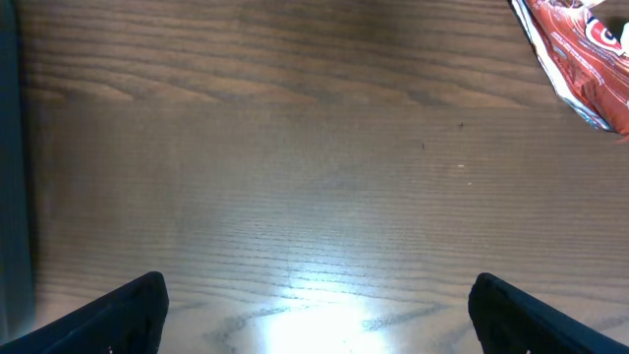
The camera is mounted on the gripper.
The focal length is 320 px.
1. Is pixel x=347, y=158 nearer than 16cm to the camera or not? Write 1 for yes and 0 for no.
0
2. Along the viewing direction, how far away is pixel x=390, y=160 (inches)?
It's roughly 11.0in from the lens.
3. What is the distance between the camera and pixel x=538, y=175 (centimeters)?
Estimated at 28.2cm.
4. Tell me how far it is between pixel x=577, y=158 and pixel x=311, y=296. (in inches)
Approximately 10.5in.
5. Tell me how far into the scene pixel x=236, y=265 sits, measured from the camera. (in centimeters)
Roughly 28.7cm from the viewpoint.
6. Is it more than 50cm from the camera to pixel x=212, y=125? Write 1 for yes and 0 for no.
0
